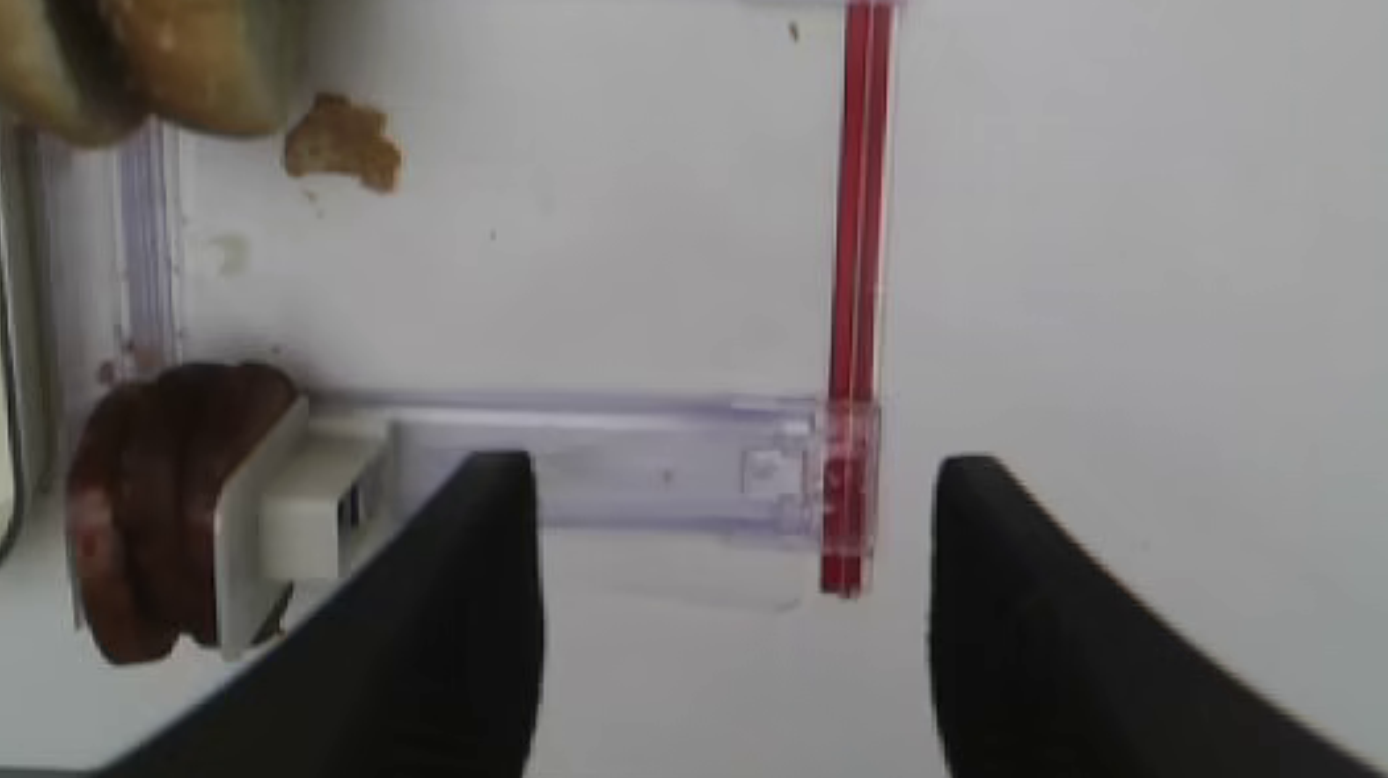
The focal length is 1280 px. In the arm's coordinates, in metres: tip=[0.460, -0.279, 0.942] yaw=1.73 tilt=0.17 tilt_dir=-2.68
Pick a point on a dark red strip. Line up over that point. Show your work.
Dark red strip: pixel (851, 465)
Where the gripper would land: (771, 177)
Offset right in the image ≈ 0.021 m
Offset up in the image ≈ -0.070 m
Image right, in the arm's axes = (cos(yaw), sin(yaw)) = (cos(1.73), sin(1.73)) = (-0.159, 0.987)
Image up, in the arm's axes = (-sin(yaw), cos(yaw)) = (-0.987, -0.159)
Move = offset right * image right + offset up * image up = 0.021 * (-0.159, 0.987) + (-0.070) * (-0.987, -0.159) = (0.066, 0.032) m
Goal = tip + move = (0.460, -0.279) + (0.066, 0.032) = (0.526, -0.247) m
Length of the move = sqrt(0.066^2 + 0.032^2) = 0.073 m
Already lined up (within 0.02 m)? 0.073 >= 0.02, so no
